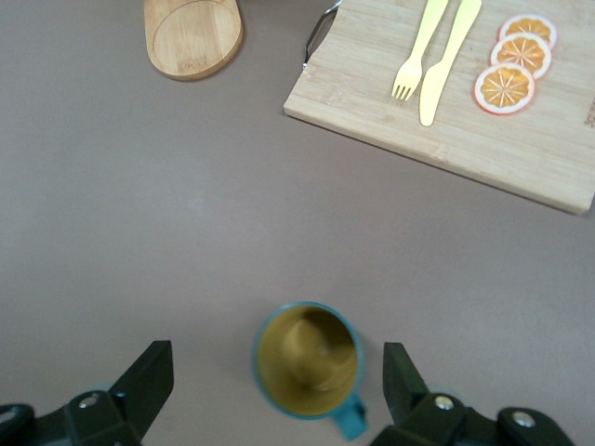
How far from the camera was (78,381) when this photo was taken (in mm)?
388

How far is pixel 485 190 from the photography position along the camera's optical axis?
370 millimetres

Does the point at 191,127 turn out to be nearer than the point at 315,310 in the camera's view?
No

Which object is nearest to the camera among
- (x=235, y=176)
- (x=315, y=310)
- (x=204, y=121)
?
(x=315, y=310)

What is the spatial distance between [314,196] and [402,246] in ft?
0.356

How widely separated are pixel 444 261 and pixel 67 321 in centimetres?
42.2

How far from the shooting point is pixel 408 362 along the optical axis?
130 millimetres

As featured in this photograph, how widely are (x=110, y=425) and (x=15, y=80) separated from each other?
65.4cm

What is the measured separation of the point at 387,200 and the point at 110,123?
1.254ft

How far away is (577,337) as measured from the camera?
0.318m

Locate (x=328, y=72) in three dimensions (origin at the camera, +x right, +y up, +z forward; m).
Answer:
(0.034, 0.185, 0.428)

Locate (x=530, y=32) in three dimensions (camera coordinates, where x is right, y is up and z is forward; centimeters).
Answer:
(25.0, 21.1, 38.8)

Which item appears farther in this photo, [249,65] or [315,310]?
[249,65]

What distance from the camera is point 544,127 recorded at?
36.3cm

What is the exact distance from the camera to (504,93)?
0.376 metres

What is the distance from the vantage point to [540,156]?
0.356m

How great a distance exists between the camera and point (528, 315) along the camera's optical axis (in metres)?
0.330
